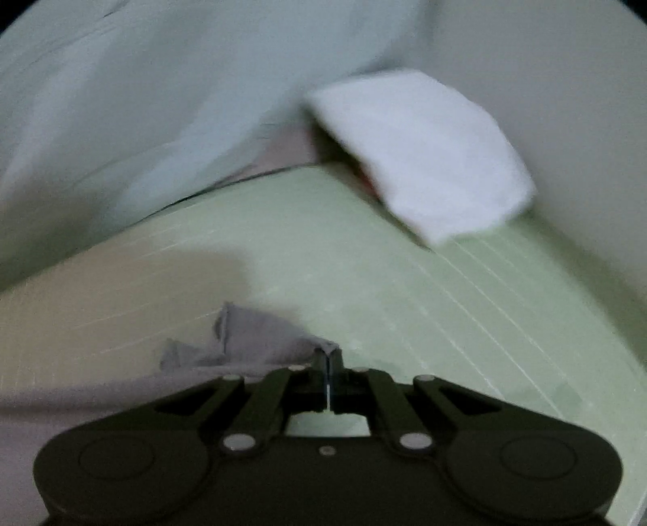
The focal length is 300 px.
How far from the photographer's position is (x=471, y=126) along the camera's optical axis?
14.53 inches

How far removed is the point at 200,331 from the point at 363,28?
0.494m

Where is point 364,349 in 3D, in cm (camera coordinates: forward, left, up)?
(23.9, -2.7, -5.5)

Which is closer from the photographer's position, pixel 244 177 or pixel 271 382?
pixel 271 382

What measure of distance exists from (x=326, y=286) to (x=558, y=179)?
0.396 m

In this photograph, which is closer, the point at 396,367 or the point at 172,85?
the point at 396,367

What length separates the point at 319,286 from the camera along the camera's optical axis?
291 mm

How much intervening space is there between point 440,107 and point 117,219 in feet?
1.709

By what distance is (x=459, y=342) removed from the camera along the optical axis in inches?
9.52

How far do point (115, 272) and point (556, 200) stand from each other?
639 millimetres

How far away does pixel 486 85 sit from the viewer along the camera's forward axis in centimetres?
37.9

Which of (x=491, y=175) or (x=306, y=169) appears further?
(x=306, y=169)

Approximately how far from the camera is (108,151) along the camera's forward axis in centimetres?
28.6

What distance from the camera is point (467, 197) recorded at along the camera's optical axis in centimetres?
34.6

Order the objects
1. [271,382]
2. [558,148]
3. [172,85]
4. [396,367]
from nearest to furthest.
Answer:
[271,382] → [396,367] → [172,85] → [558,148]

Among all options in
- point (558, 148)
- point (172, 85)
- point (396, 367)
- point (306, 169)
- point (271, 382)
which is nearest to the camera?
point (271, 382)

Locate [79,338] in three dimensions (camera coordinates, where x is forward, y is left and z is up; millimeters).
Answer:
(232, 268, -60)

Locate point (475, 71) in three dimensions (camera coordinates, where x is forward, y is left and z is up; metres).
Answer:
(0.378, -0.249, 0.362)

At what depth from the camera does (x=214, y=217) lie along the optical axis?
0.385 m

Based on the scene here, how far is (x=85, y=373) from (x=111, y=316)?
0.072 m

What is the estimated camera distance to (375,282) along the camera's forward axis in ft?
0.970

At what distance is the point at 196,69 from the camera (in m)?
0.285

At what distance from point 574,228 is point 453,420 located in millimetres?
473
